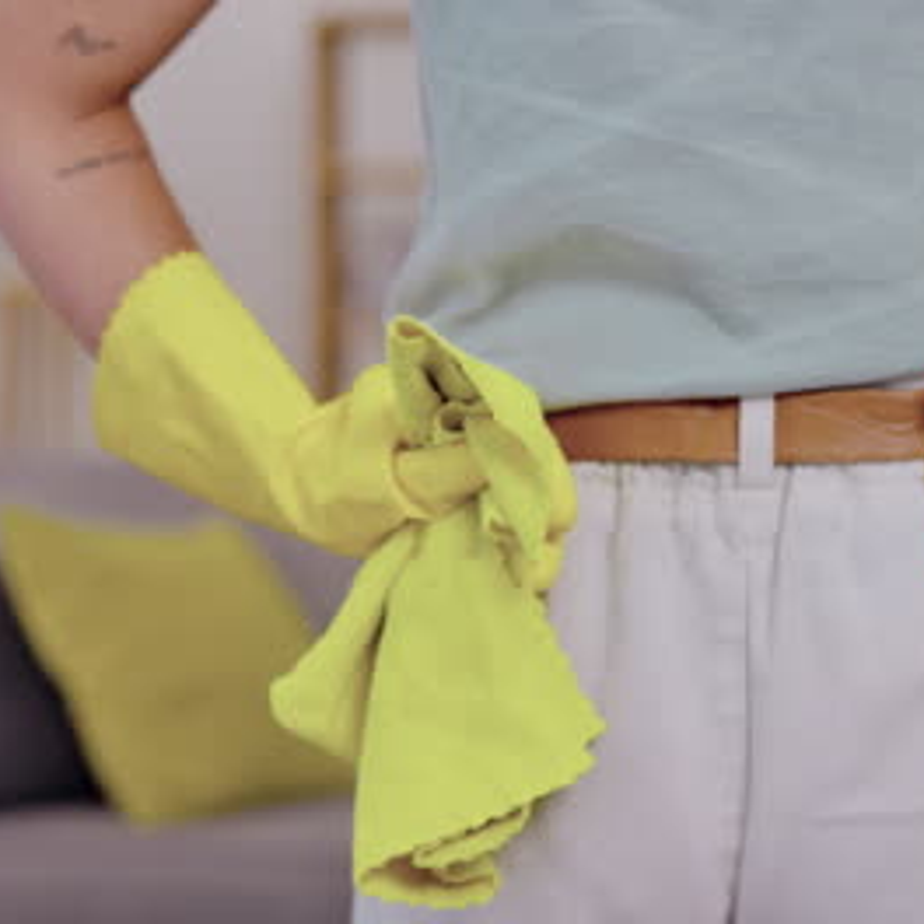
Looking through the camera, the yellow cushion at pixel (x=166, y=659) is about 3.53 m away.
Relative to the camera, point (x=687, y=183) sits at a depth of 1.48 m.
Subtracting the depth of point (x=71, y=110) from that of point (x=47, y=614) gives 1.91 m.
From the look of it, point (x=775, y=351) is 1.49 m from the camera.
distance from point (x=47, y=614) to the yellow cushion at pixel (x=166, y=659) is roughly 0.15 m
